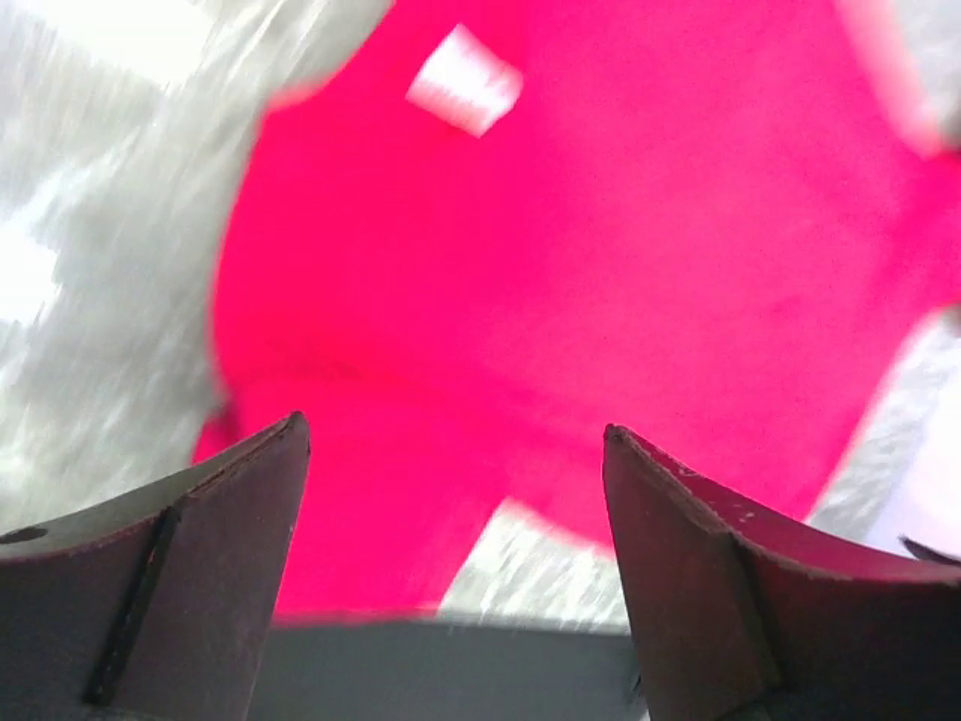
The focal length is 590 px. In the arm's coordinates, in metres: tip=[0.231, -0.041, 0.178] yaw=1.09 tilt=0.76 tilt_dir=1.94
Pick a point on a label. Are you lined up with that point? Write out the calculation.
Label: at (466, 83)
Where the gripper would land if it went straight down: (286, 302)
Offset right in the picture ≈ 0.096 m
Offset up in the picture ≈ 0.102 m
Picture right, in the arm's axes = (cos(yaw), sin(yaw)) = (cos(1.09), sin(1.09)) = (0.462, 0.887)
Picture up, in the arm's axes = (-sin(yaw), cos(yaw)) = (-0.887, 0.462)
Move = offset right * picture right + offset up * picture up = 0.096 * (0.462, 0.887) + 0.102 * (-0.887, 0.462) = (-0.046, 0.132) m
New position = tip + move = (0.231, -0.041) + (-0.046, 0.132) = (0.185, 0.091) m
Distance to move = sqrt((-0.046)^2 + 0.132^2) = 0.140 m
Lined up (within 0.02 m)? 0.140 >= 0.02, so no
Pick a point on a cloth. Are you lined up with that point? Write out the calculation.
Cloth: at (692, 248)
Where the gripper would land if it went straight down: (286, 302)
Offset right in the picture ≈ 0.278 m
Offset up in the picture ≈ 0.008 m
Picture right, in the arm's axes = (cos(yaw), sin(yaw)) = (cos(1.09), sin(1.09)) = (0.462, 0.887)
Picture up, in the arm's axes = (-sin(yaw), cos(yaw)) = (-0.887, 0.462)
Move = offset right * picture right + offset up * picture up = 0.278 * (0.462, 0.887) + 0.008 * (-0.887, 0.462) = (0.121, 0.250) m
New position = tip + move = (0.231, -0.041) + (0.121, 0.250) = (0.352, 0.209) m
Distance to move = sqrt(0.121^2 + 0.250^2) = 0.278 m
Lined up (within 0.02 m)? 0.278 >= 0.02, so no
